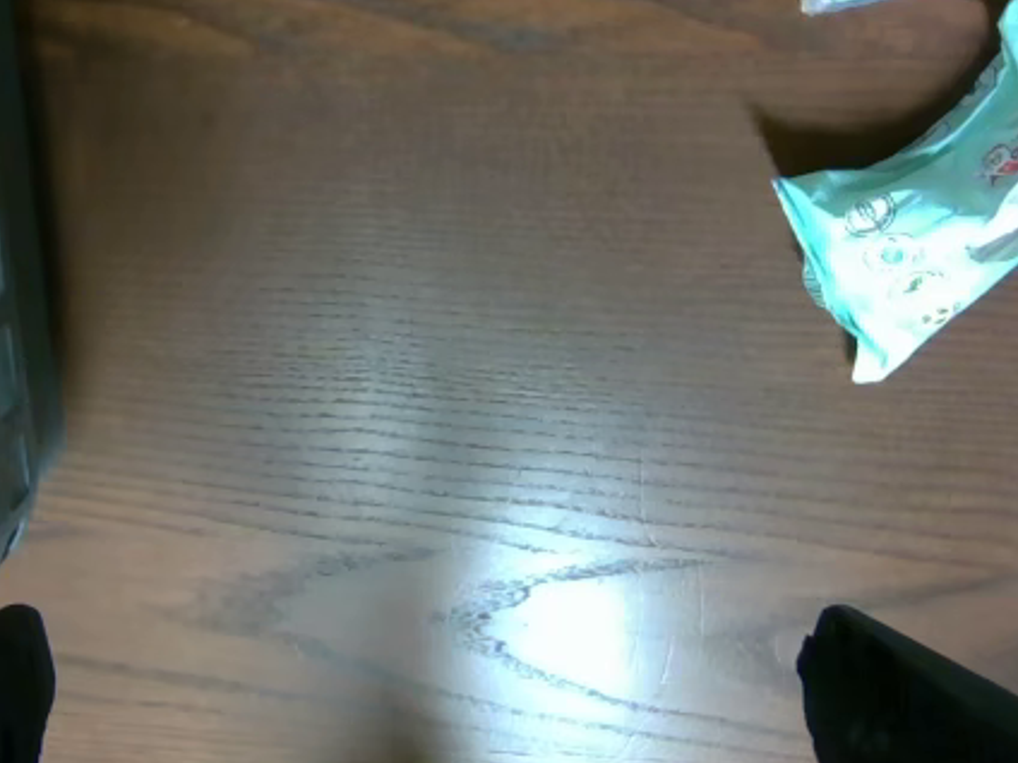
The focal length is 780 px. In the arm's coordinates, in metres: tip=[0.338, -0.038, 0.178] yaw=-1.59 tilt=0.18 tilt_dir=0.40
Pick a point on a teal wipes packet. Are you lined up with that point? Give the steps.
Teal wipes packet: at (918, 229)
Where the gripper would land: (456, 320)
Offset right in the picture ≈ 0.128 m
Offset up in the picture ≈ 0.039 m
Picture right, in the arm's axes = (cos(yaw), sin(yaw)) = (cos(-1.59), sin(-1.59)) = (-0.019, -1.000)
Picture up, in the arm's axes = (-sin(yaw), cos(yaw)) = (1.000, -0.019)
Move = offset right · picture right + offset up · picture up = 0.128 · (-0.019, -1.000) + 0.039 · (1.000, -0.019) = (0.037, -0.129) m
New position = tip + move = (0.338, -0.038) + (0.037, -0.129) = (0.375, -0.167) m
Distance to move = √(0.037² + (-0.129)²) = 0.134 m
Lined up (within 0.02 m)? 0.134 ≥ 0.02, so no
